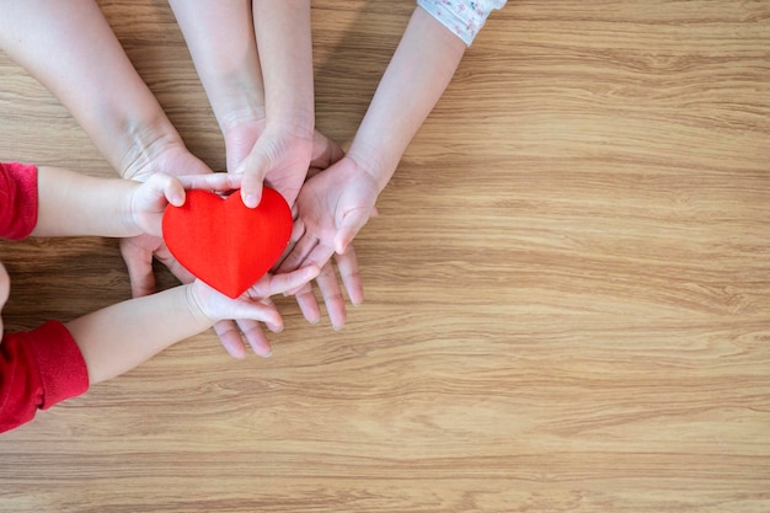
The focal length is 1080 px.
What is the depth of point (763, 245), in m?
1.097
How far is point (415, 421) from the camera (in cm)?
106.8
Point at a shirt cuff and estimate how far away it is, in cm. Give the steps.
Pixel: (58, 363)
Opposite edges: (48, 321), (67, 397)
Size in pixels = √((67 − 48)² + (397 − 321)²) = 78 px
True size ≈ 7.2 cm
Distance from the camera = focal length × true size ÷ size in pixels = 1080 × 7.2 ÷ 78 = 99.7 cm
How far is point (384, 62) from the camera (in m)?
1.067
